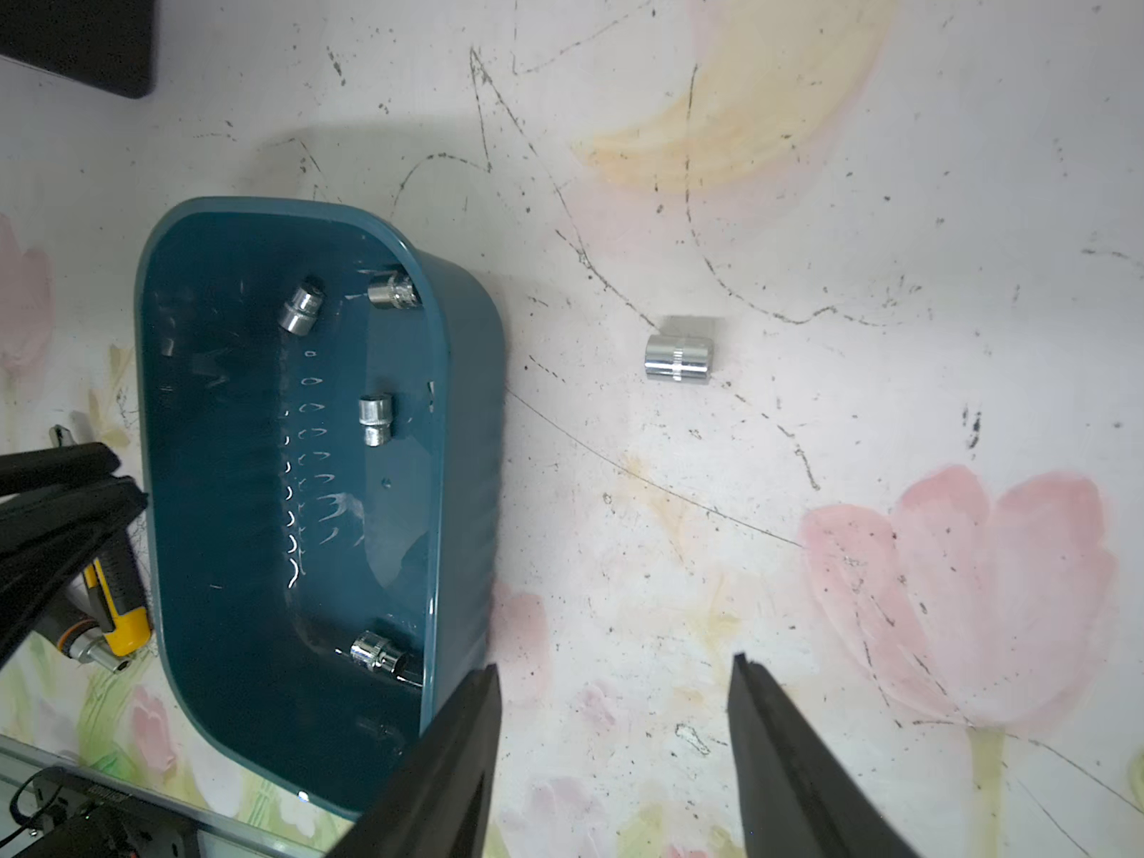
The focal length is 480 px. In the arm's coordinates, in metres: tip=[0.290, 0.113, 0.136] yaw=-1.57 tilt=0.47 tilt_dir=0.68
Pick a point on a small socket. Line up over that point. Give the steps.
Small socket: at (375, 406)
Spot straight below the gripper: (697, 513)
Error right in the picture ≈ -0.164 m
Error up in the picture ≈ 0.041 m
Picture right, in the arm's axes = (cos(yaw), sin(yaw)) = (cos(-1.57), sin(-1.57)) = (0.001, -1.000)
Picture up, in the arm's axes = (-sin(yaw), cos(yaw)) = (1.000, 0.001)
Move = error right * picture right + error up * picture up = -0.164 * (0.001, -1.000) + 0.041 * (1.000, 0.001) = (0.041, 0.164) m
Target = tip + move = (0.290, 0.113) + (0.041, 0.164) = (0.331, 0.277) m
Distance to move = sqrt(0.041^2 + 0.164^2) = 0.169 m
Lined up before moving (within 0.02 m)? 0.169 >= 0.02, so no
